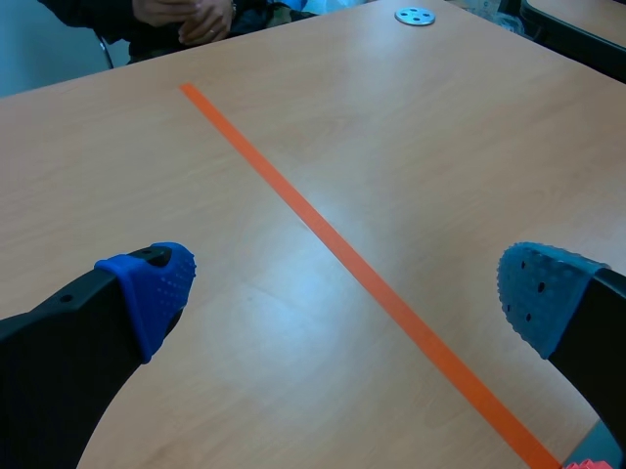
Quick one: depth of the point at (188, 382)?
Approximately 11.5 inches
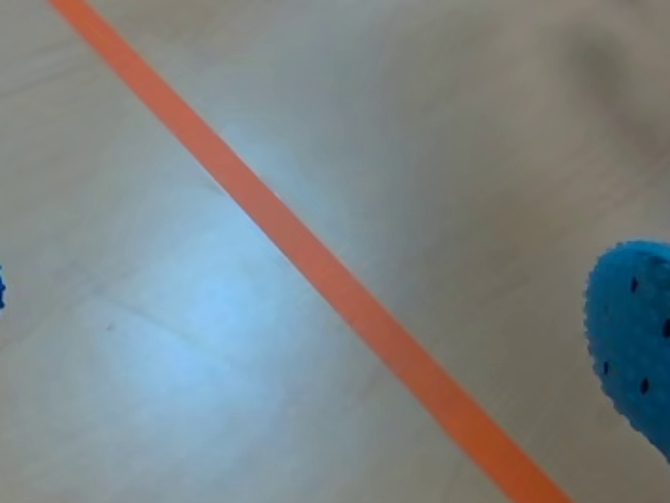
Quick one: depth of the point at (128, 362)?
Approximately 12.5 inches
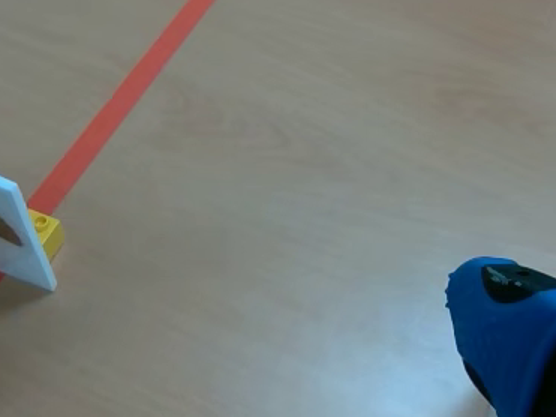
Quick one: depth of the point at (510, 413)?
Approximately 3.8 inches
